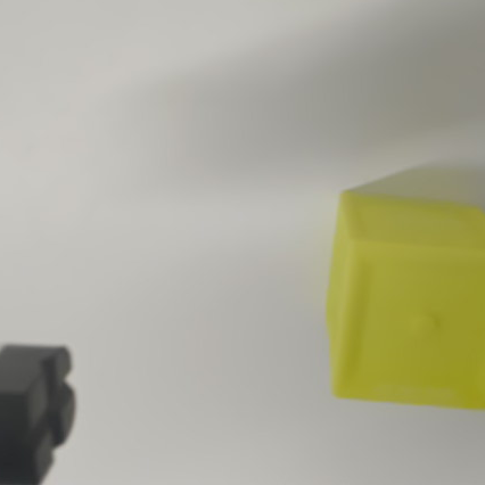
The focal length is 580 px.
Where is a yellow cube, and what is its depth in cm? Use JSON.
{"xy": [429, 279], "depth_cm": 16.8}
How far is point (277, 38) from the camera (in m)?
0.201
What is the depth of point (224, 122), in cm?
21.0
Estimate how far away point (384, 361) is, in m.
0.177
